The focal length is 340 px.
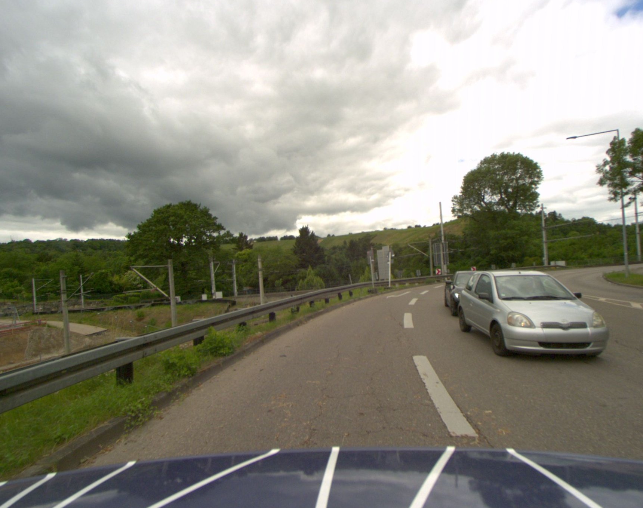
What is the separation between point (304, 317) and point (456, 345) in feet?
17.9

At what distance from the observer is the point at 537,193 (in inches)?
2642

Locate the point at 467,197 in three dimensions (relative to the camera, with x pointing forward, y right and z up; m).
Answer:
(73.70, 31.96, 12.11)

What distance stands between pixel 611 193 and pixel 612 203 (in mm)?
607

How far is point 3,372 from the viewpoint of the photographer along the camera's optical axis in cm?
3262

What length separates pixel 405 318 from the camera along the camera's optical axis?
11688 mm

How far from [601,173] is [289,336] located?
22.5 meters

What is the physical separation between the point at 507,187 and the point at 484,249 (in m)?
13.6

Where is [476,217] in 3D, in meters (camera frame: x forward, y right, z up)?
(75.49, 34.82, 7.96)

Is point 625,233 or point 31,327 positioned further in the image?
point 31,327

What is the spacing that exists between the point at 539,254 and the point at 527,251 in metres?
2.23

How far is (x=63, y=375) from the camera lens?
349cm

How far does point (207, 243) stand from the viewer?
69253 millimetres

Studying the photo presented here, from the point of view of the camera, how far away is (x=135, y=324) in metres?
48.6

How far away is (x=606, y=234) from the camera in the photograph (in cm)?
6886

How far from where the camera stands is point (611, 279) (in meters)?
25.1

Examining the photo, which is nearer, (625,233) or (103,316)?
(625,233)

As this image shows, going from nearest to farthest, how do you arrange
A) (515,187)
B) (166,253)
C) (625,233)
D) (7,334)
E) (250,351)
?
(250,351)
(625,233)
(7,334)
(166,253)
(515,187)

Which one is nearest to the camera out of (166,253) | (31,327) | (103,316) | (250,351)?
(250,351)

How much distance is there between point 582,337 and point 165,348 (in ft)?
21.3

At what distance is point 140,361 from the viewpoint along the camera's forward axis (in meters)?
4.70

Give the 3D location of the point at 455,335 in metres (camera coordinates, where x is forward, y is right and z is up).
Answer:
(8.54, 3.50, -2.11)

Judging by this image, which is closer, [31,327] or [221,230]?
[31,327]
